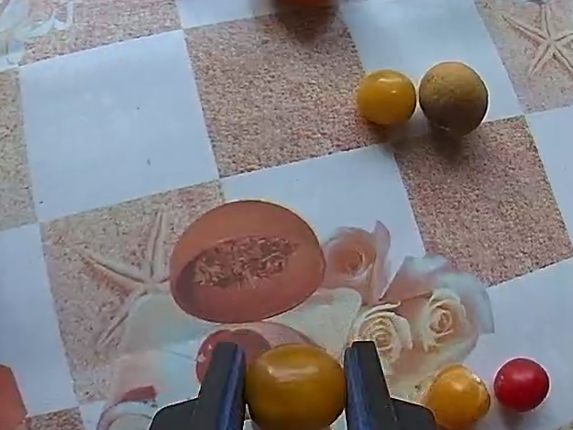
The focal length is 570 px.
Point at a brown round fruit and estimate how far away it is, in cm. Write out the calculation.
Position in the image: (450, 93)
Endpoints: (421, 81), (485, 113)
Apparent size = sqrt((485 - 421)**2 + (113 - 81)**2) = 72 px
Actual size ~ 2.7 cm
Distance from the camera = focal length * actual size / apparent size = 570 * 2.7 / 72 = 21.4 cm
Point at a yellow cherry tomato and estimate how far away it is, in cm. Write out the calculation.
Position in the image: (383, 93)
Endpoints: (356, 98), (416, 98)
Apparent size = 416 - 356 = 60 px
Actual size ~ 2.2 cm
Distance from the camera = focal length * actual size / apparent size = 570 * 2.2 / 60 = 20.9 cm
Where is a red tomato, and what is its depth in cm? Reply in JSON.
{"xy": [521, 382], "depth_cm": 18.2}
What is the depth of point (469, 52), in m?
0.232
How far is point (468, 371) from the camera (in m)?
0.183
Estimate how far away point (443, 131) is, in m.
0.219
